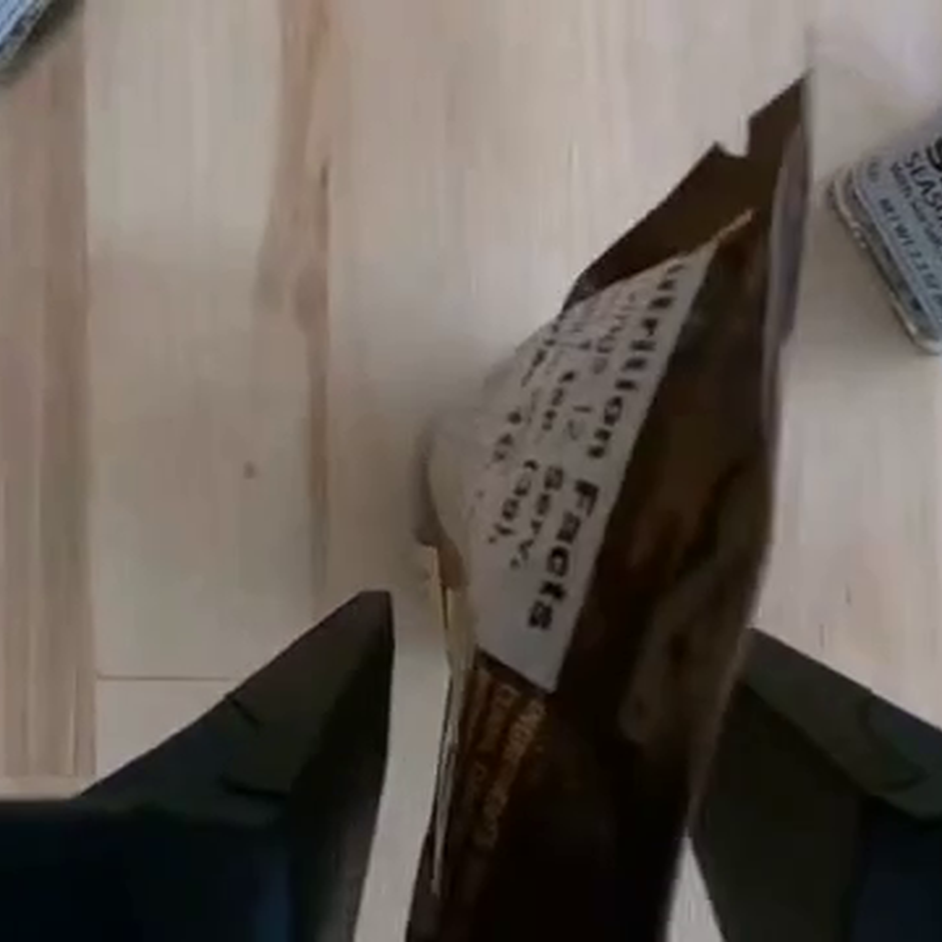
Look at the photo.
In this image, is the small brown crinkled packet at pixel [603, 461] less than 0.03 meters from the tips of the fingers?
no
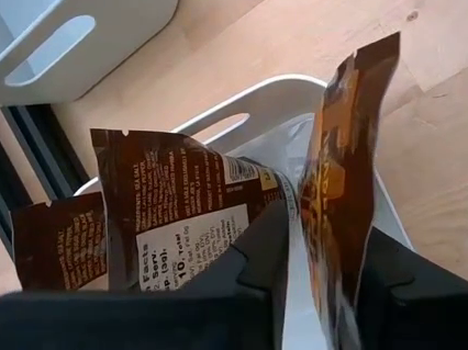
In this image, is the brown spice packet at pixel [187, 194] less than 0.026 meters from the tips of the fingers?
no
